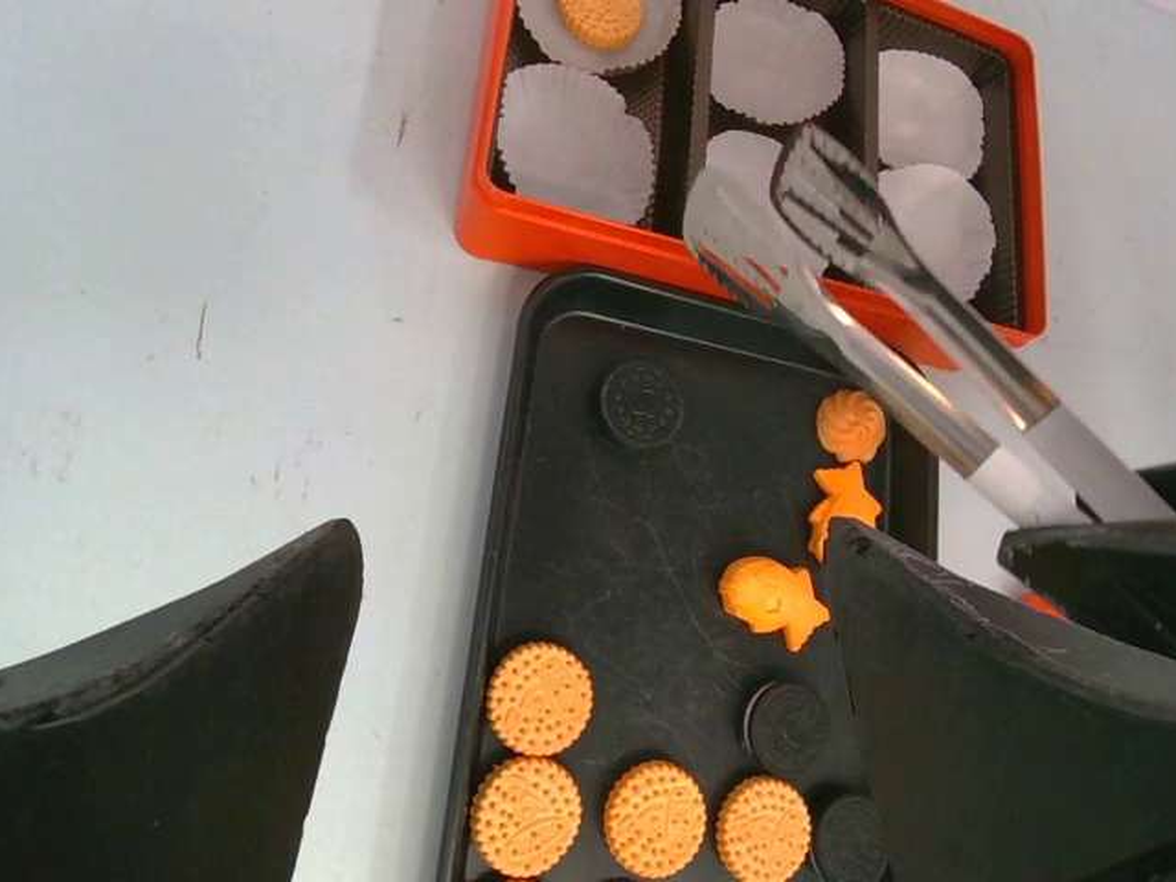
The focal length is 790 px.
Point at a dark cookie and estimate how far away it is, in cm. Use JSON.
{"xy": [642, 395], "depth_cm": 40.1}
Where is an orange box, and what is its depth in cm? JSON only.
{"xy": [522, 230], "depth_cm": 35.6}
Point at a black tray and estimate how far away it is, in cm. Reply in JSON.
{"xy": [620, 528], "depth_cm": 38.6}
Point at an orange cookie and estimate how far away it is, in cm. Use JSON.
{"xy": [656, 816], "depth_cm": 35.3}
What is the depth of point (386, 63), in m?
0.394
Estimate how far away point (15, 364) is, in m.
0.315
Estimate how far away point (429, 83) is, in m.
0.399
